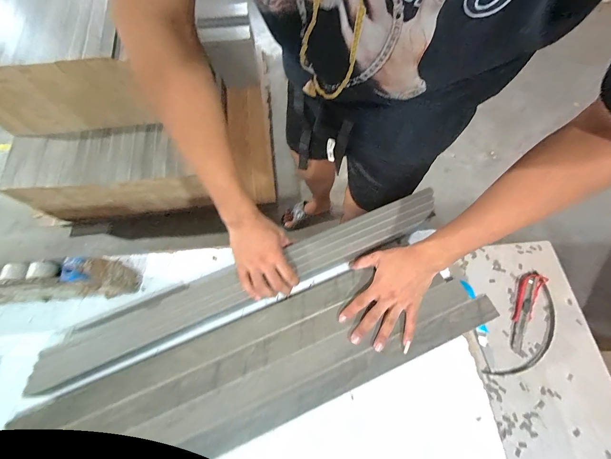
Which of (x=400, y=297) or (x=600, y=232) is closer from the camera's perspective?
(x=400, y=297)

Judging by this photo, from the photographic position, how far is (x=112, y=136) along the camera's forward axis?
1186 mm

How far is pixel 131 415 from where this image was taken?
45.5cm

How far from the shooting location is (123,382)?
1.587 feet

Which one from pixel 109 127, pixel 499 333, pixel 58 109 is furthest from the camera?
pixel 109 127

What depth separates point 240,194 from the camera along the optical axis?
455mm

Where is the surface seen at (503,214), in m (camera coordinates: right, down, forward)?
(0.274, -0.021, 0.384)

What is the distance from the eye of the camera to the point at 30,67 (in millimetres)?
944

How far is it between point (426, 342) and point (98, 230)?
1666 mm

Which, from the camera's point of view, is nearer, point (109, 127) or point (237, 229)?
point (237, 229)

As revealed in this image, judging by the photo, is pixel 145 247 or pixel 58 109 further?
pixel 145 247

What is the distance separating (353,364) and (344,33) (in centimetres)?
47.7

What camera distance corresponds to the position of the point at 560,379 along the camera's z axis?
0.596 meters

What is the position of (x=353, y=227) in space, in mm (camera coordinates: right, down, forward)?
(96, -3, 550)

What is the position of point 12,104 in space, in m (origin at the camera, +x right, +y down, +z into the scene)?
(-1.009, -0.429, 0.957)

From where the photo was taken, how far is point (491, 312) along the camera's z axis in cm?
51.3

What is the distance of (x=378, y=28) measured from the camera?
237 millimetres

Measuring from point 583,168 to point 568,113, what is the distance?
1.734 meters

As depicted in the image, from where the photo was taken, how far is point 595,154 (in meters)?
0.312

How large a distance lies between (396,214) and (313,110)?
0.260m

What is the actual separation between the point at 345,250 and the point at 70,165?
121.9 cm

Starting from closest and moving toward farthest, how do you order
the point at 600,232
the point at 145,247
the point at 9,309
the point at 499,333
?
1. the point at 9,309
2. the point at 499,333
3. the point at 145,247
4. the point at 600,232

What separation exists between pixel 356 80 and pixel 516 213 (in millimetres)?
276
